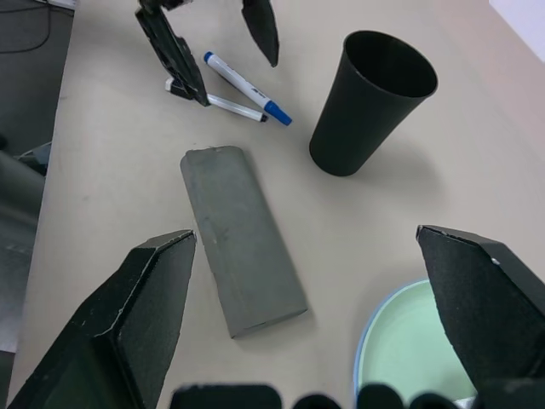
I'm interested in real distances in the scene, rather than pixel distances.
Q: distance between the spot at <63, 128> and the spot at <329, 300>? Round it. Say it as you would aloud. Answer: Twenty-seven centimetres
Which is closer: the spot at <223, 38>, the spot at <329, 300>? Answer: The spot at <329, 300>
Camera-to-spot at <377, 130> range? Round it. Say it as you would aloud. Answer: Twenty-seven centimetres
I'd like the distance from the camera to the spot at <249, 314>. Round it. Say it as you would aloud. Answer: Twenty-three centimetres
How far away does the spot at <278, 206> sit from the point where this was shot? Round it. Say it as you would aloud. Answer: Thirty centimetres
